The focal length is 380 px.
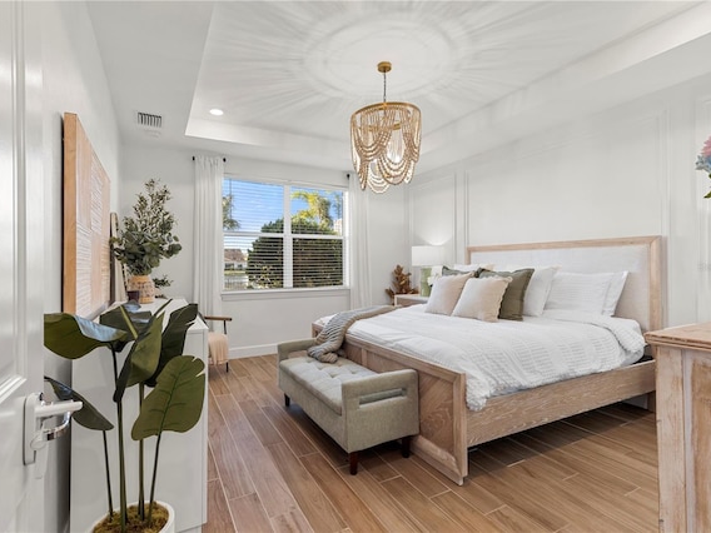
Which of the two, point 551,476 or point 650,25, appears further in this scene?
point 650,25

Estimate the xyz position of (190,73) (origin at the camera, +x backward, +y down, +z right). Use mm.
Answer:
(-2671, -1384, -1181)

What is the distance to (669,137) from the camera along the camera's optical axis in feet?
10.2

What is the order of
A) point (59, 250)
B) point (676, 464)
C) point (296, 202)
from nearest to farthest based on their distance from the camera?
point (676, 464) < point (59, 250) < point (296, 202)

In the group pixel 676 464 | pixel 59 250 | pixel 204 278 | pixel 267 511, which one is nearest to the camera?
pixel 676 464

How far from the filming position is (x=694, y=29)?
2.45 m

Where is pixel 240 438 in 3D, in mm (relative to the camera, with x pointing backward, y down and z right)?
(-2537, 1165, -778)

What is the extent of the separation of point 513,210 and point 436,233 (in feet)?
4.21

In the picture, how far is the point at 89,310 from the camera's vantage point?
5.78 ft

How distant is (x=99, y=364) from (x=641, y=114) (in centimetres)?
421

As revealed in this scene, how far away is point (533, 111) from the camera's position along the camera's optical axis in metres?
3.51

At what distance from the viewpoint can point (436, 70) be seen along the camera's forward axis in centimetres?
312

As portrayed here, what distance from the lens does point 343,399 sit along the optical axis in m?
2.09

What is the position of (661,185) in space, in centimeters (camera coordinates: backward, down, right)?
(-316, -65, 247)

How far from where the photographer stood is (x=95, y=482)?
1.39m

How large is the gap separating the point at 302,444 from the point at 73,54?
2.43 metres

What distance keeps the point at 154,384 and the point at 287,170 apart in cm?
423

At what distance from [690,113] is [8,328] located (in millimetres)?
4159

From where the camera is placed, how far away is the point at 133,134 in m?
3.82

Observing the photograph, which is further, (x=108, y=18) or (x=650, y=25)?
(x=650, y=25)

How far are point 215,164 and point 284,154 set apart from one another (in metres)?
0.84

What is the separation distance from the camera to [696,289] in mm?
2966

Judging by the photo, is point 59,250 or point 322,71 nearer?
point 59,250
